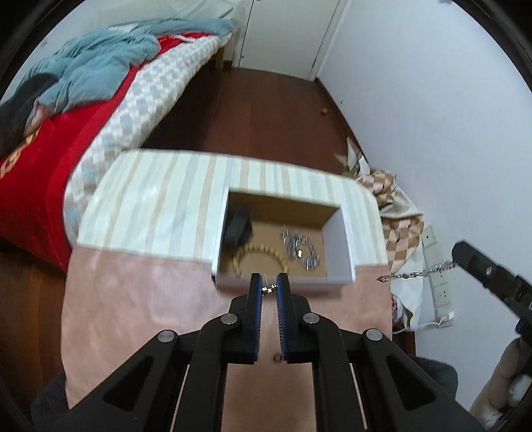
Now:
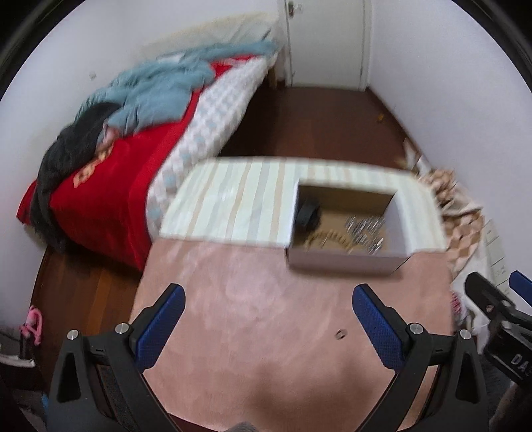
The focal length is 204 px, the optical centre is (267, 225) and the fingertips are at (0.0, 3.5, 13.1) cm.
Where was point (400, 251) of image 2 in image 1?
[341, 271]
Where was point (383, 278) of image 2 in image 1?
[323, 297]
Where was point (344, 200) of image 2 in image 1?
[281, 209]
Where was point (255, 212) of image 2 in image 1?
[178, 218]
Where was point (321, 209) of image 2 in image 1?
[253, 217]
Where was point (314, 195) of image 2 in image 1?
[246, 201]
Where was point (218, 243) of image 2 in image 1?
[138, 256]
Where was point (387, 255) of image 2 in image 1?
[327, 272]
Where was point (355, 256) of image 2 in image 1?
[292, 275]
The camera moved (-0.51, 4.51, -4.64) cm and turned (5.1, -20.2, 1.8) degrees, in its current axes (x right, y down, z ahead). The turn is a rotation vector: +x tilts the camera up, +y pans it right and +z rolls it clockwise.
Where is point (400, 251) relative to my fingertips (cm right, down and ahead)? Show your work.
Match in image 1: (341, 271)
Lens distortion: large, but it mostly cancels out here
Without the rotation = (341, 271) rotated by (-5.1, 20.2, -1.8) degrees = (445, 300)
Shift in y = 300 - 251 = 49 px
Pixels from centre = 300 - 225 = 75 px
Depth = (focal length · move down - pixels from centre · move ahead) / shift = (204 · 4.51 - 75 · (-4.64)) / 49 = (920.04 - (-348)) / 49 = 1268.04 / 49 = 25.9 cm
Right of the camera ≈ 20.0 cm
Down from the camera ≈ 3.9 cm
From the fingertips = (right, down, depth) - fingertips = (20.0, 3.9, 25.9) - (0.0, 3.5, 13.1) = (20.0, 0.4, 12.8) cm
Is that point where the fingertips would close? no
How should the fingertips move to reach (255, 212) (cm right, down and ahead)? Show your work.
Match in image 1: (178, 218)
Lens distortion: small
Without the rotation = (178, 218) rotated by (-5.1, 20.2, -1.8) degrees = (255, 238)
Shift in y = 238 - 212 = 26 px
Pixels from centre = 238 - 225 = 13 px
Depth = (focal length · move down - pixels from centre · move ahead) / shift = (204 · 4.51 - 13 · (-4.64)) / 26 = (920.04 - (-60.32)) / 26 = 980.36 / 26 = 37.7 cm
Right of the camera = (x - centre x) · depth / focal length = (255 - 267) · 37.7 / 204 = -2.2 cm
Down from the camera = (y - centre y) · depth / focal length = (212 - 225) · 37.7 / 204 = -2.4 cm
From the fingertips = (right, down, depth) - fingertips = (-2.2, -2.4, 37.7) - (0.0, 3.5, 13.1) = (-2.2, -5.9, 24.6) cm
Is that point where the fingertips would close? no
